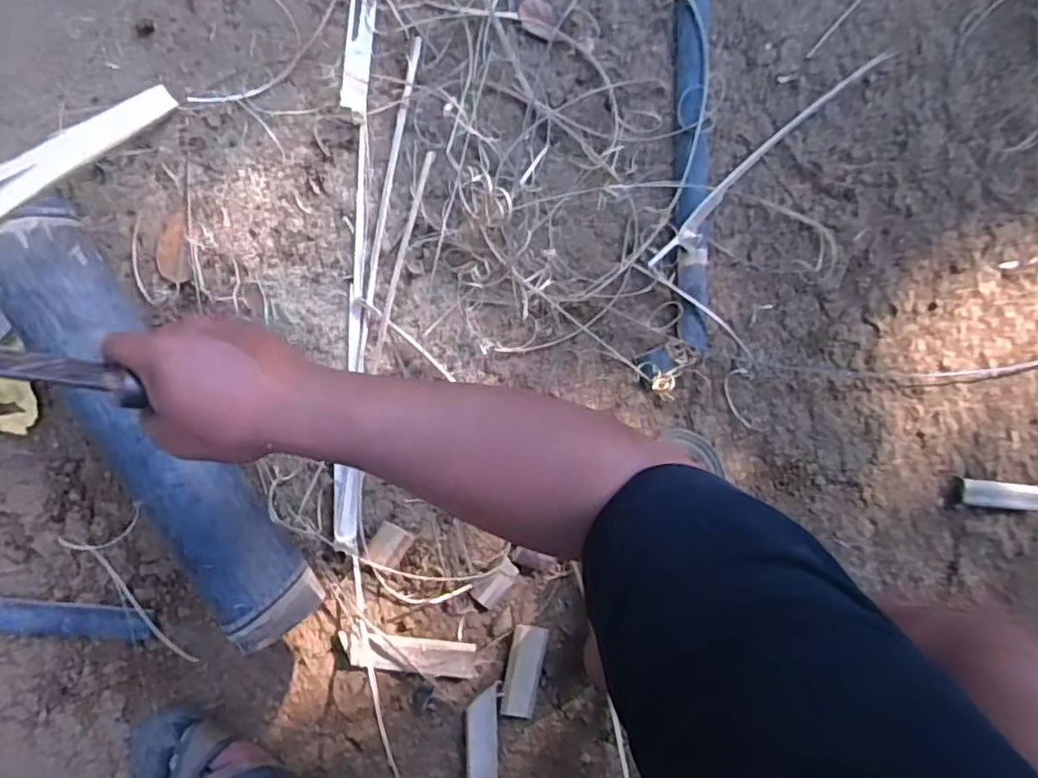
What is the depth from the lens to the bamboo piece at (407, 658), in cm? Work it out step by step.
Edges: (343, 647), (476, 662)
True span parallel to the image plane ~ 14.4 cm
Span in pixels = sqrt((476 - 343)**2 + (662 - 647)**2) = 134 px
Focal length ~ 620 px
Distance from the camera = focal length * true span / span in pixels = 620 * 14.4 / 134 = 66.6 cm
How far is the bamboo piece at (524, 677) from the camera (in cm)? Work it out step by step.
Edges: (533, 625), (513, 718)
True span parallel to the image plane ~ 10.5 cm
Span in pixels = sqrt((533 - 513)**2 + (718 - 625)**2) = 95 px
Distance from the camera = focal length * true span / span in pixels = 620 * 10.5 / 95 = 68.5 cm
